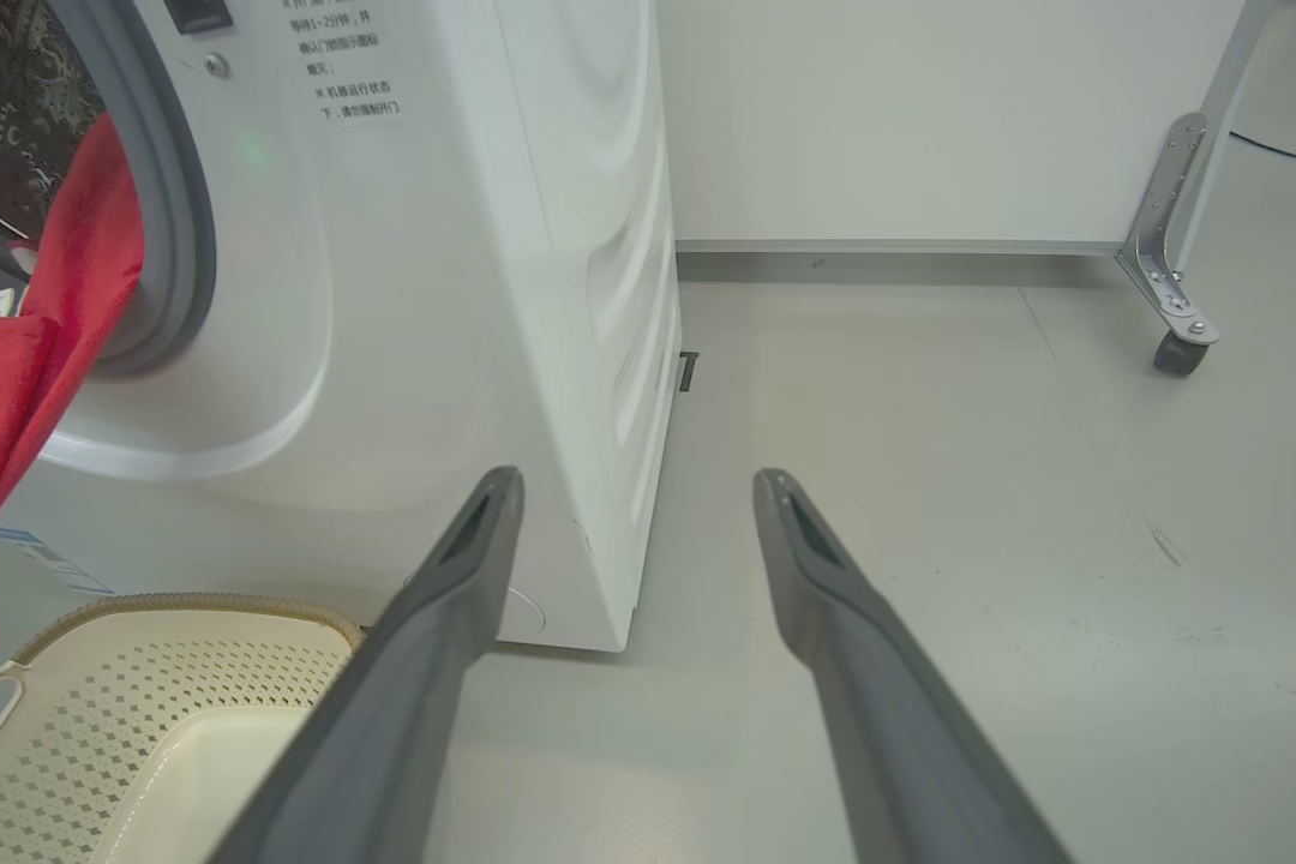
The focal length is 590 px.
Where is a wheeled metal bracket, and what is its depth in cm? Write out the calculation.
Pixel: (1182, 157)
Opposite edges: (1162, 149), (1171, 370)
Size in pixels = √((1171 − 1162)² + (370 − 149)²) = 221 px
Real size ≈ 24.5 cm
Depth = focal length × real size ÷ size in pixels = 590 × 24.5 ÷ 221 = 65.4 cm
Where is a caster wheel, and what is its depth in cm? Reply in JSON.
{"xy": [1176, 358], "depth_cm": 61.3}
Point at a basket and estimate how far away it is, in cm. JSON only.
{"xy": [174, 682], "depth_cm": 45.3}
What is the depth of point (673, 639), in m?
0.48
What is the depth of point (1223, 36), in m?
0.54
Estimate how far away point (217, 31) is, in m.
0.20
